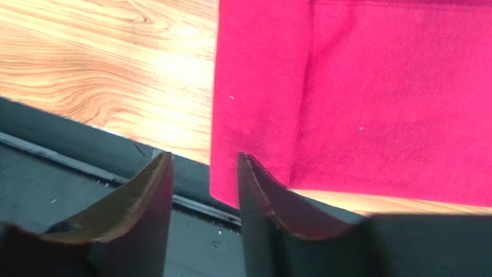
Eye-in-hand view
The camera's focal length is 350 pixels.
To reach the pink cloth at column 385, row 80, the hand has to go right.
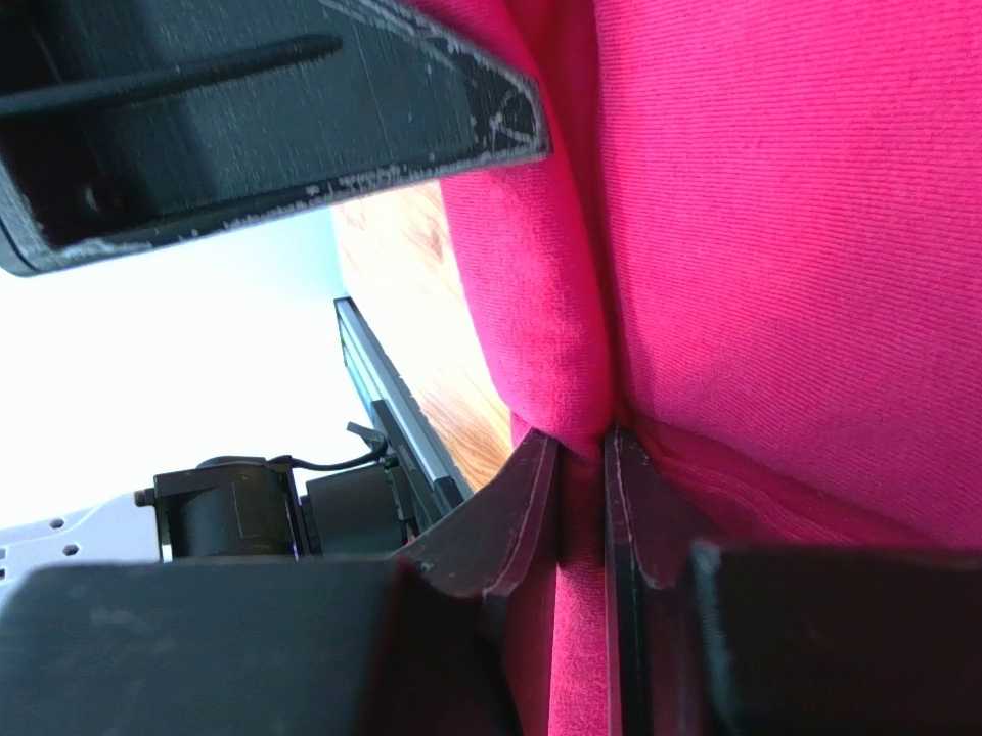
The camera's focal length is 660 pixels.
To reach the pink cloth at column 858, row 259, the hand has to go right.
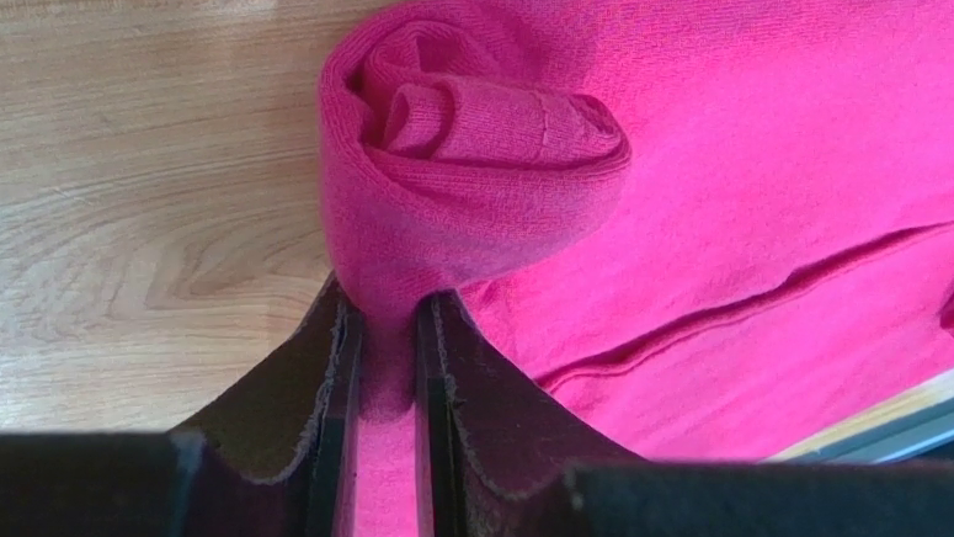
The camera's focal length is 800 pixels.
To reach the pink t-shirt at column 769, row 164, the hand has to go right.
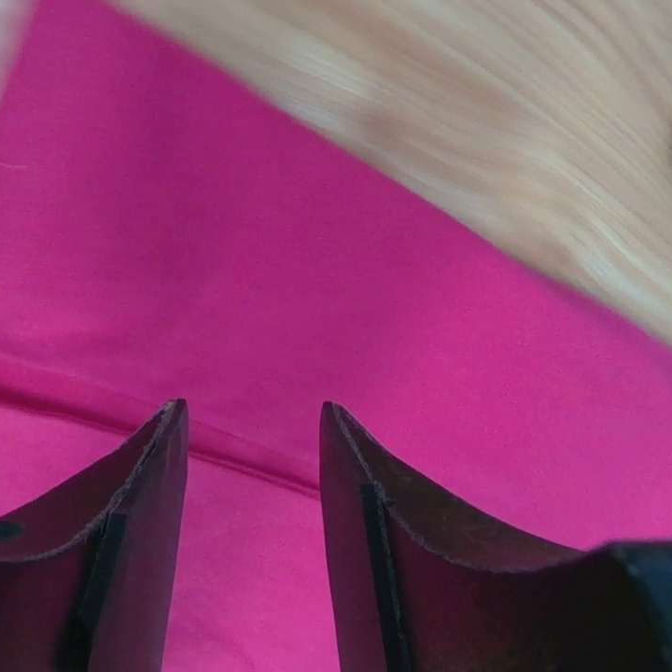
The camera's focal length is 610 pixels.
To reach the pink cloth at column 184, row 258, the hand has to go left.
